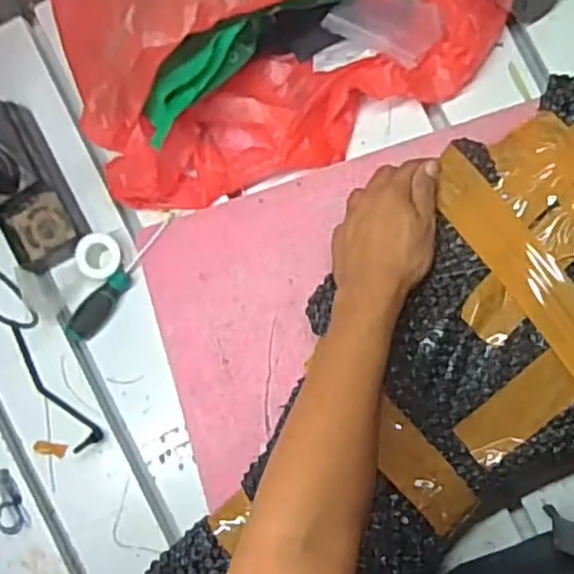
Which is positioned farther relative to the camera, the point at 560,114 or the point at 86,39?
the point at 86,39

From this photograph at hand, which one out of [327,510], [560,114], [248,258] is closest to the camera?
[327,510]

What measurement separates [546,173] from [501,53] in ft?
0.561

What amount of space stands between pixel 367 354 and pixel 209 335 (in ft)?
0.749

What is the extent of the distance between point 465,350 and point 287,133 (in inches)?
10.32

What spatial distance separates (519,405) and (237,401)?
27.2 cm

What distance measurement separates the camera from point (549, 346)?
0.531 m

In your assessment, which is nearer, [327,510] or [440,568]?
[327,510]

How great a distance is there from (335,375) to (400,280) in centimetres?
10.7

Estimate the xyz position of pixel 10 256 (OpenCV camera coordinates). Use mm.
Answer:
(-262, -22, 743)

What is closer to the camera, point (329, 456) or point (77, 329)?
point (329, 456)

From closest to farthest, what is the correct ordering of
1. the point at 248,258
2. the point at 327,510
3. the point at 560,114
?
the point at 327,510 < the point at 560,114 < the point at 248,258

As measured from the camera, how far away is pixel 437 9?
2.138 ft

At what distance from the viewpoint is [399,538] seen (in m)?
0.551

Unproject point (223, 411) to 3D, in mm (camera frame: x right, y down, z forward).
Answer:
(-59, 121, 670)

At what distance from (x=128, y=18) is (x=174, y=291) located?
23.4cm

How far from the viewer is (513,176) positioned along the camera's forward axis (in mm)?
563

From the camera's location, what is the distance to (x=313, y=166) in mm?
684

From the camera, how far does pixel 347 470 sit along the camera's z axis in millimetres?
437

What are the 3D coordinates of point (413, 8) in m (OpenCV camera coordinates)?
(0.119, -0.247, 0.662)

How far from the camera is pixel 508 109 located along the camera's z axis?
659 mm

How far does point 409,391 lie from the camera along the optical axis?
0.562 meters

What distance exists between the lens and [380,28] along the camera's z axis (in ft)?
2.191
